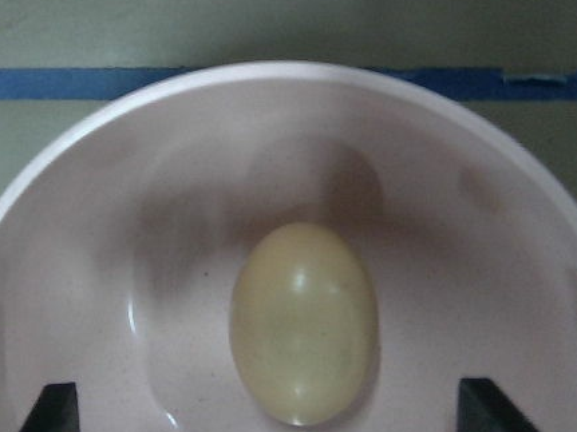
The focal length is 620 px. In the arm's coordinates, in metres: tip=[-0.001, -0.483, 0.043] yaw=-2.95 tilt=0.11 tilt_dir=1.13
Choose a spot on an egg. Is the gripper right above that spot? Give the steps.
Egg: pixel (301, 309)
Spot straight below the gripper: (262, 377)
Error right in the picture ≈ 0.010 m
Error up in the picture ≈ 0.020 m
Picture right, in the arm's axes = (cos(yaw), sin(yaw)) = (cos(-2.95), sin(-2.95)) = (-0.982, -0.190)
Picture up, in the arm's axes = (-sin(yaw), cos(yaw)) = (0.190, -0.982)
Move = error right × picture right + error up × picture up = 0.010 × (-0.982, -0.190) + 0.020 × (0.190, -0.982) = (-0.006, -0.022) m
Goal = tip + move = (-0.001, -0.483) + (-0.006, -0.022) = (-0.007, -0.505) m
Distance to move = √((-0.006)² + (-0.022)²) = 0.023 m
Lined up (within 0.02 m)? 0.023 ≥ 0.02, so no
